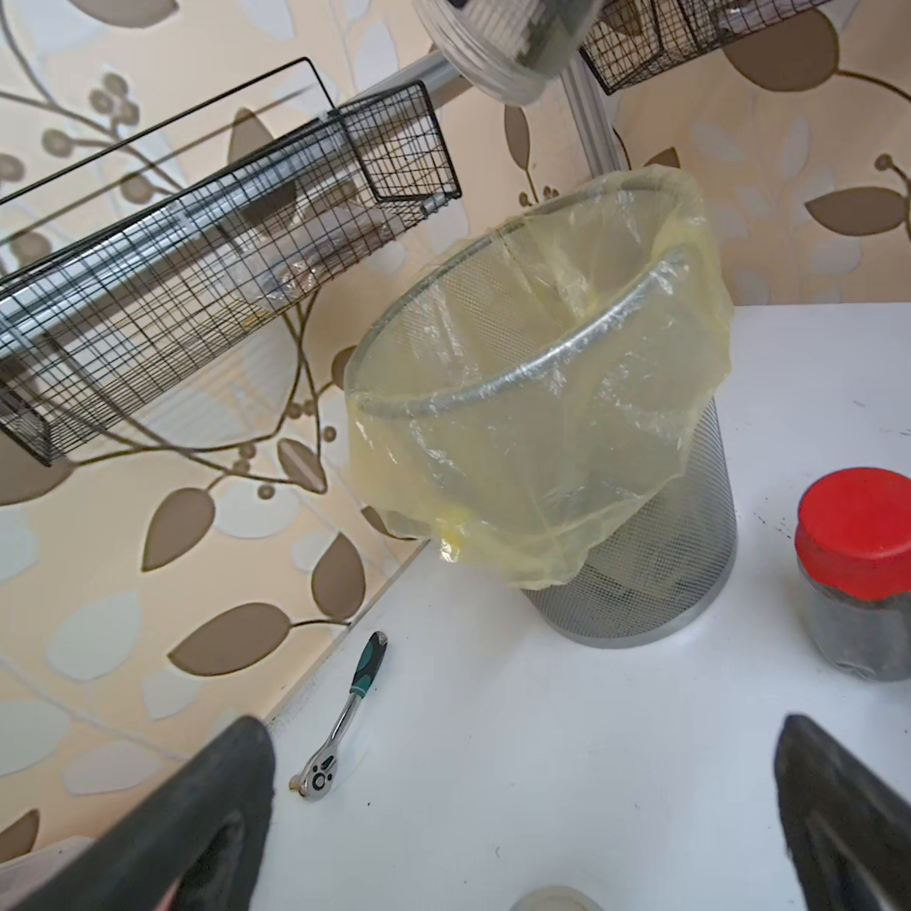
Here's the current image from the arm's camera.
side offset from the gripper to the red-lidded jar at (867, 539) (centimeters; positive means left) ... -18.3
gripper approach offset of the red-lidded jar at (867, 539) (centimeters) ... 16.1
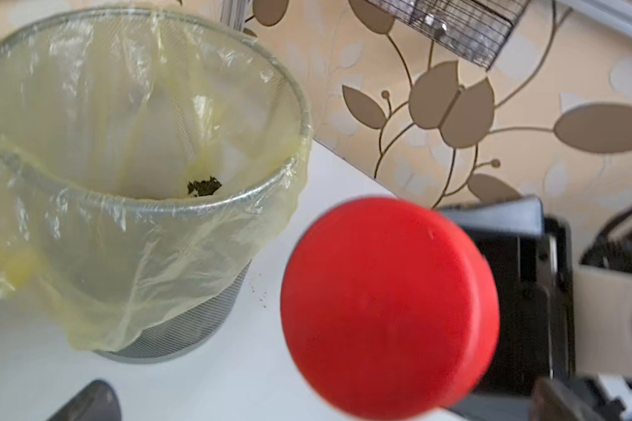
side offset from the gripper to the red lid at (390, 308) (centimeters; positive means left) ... -1.9
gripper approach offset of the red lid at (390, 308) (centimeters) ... 3.2
